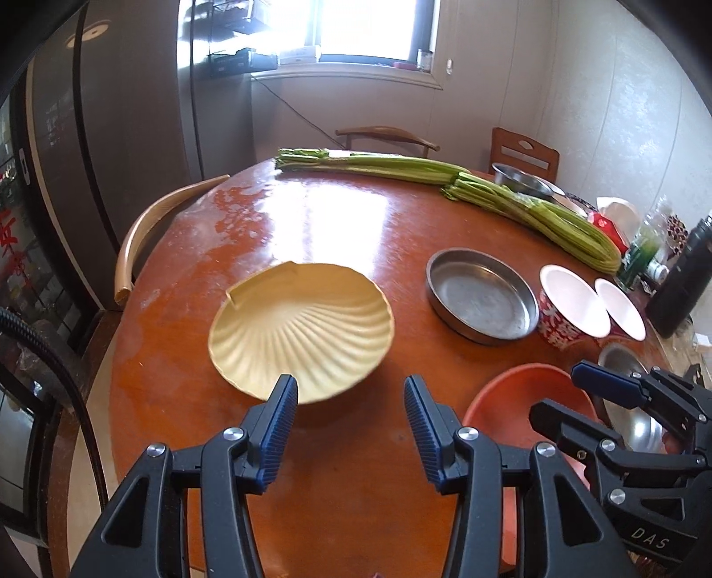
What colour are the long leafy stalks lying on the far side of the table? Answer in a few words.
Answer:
Green
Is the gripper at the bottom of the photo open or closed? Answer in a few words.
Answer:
It is open
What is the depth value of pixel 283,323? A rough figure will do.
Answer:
24 cm
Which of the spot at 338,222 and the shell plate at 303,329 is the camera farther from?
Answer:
The spot at 338,222
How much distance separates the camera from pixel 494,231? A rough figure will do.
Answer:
41 cm
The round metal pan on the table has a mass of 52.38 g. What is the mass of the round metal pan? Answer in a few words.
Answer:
52.38 g
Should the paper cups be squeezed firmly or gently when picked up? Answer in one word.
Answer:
Gently
